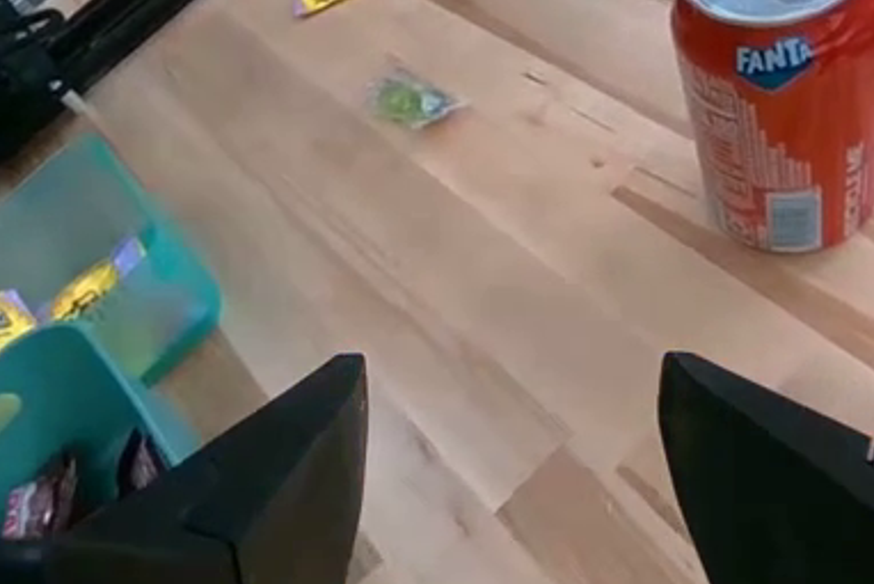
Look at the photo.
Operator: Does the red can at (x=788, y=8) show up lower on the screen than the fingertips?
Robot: No.
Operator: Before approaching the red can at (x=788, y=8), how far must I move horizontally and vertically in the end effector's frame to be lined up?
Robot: In the tool frame, pointing the fingers straight at the red can at (x=788, y=8) calls for a shift of 8.1 centimetres right and 4.8 centimetres up.
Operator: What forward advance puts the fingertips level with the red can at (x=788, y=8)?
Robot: For the fingertips to be even with the red can at (x=788, y=8), the arm must advance 11.9 centimetres.
